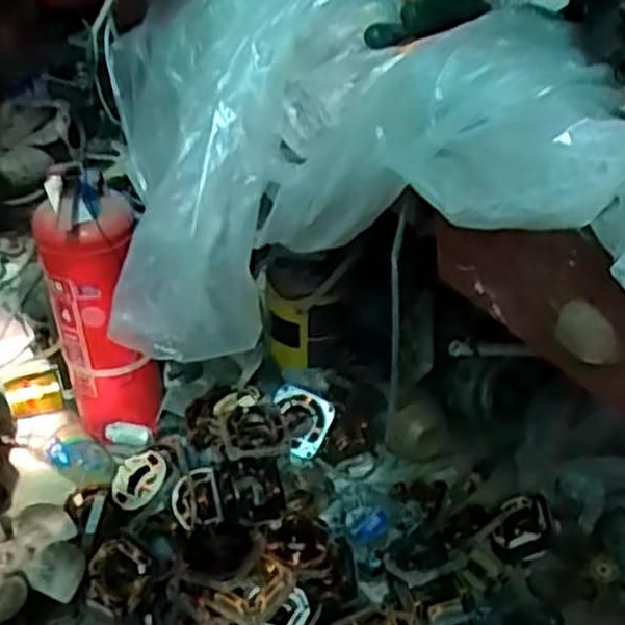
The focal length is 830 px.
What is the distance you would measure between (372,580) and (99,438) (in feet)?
1.48

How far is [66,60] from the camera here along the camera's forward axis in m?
2.16

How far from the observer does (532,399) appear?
1.18m

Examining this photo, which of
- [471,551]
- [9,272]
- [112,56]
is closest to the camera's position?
[112,56]

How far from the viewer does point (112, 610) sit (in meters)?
0.96

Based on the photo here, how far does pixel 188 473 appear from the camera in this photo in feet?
3.30

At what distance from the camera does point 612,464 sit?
43.30 inches

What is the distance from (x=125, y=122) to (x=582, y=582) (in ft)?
2.53

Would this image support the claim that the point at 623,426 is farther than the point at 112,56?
Yes

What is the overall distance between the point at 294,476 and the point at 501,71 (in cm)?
64.8

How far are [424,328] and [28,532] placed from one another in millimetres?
706

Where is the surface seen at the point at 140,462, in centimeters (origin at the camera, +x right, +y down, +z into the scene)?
(-21.6, 18.9, 104.8)

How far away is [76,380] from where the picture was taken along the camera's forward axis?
121.7 centimetres

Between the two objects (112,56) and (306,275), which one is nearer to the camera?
(112,56)

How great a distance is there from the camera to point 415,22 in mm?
601

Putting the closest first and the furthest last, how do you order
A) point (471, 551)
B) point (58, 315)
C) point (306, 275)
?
point (471, 551) < point (58, 315) < point (306, 275)

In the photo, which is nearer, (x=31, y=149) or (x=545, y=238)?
(x=545, y=238)

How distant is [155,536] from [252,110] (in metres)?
0.60

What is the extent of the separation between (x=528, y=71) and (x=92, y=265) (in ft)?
2.29

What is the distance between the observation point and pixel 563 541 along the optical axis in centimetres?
105.3

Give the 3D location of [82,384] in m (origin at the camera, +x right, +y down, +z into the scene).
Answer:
(-0.332, 0.104, 1.212)

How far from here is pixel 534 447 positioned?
1158 millimetres

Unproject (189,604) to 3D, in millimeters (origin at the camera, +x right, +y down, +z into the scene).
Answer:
(-137, 326, 915)
